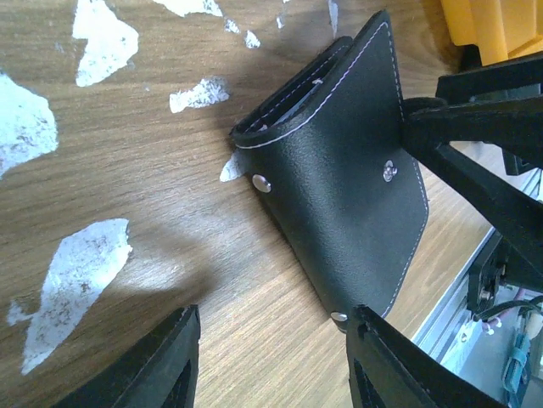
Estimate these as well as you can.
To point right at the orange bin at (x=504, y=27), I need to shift 116 millimeters right and 82 millimeters up.
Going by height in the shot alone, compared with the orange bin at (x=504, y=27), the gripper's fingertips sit lower.
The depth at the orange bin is 165 millimeters.
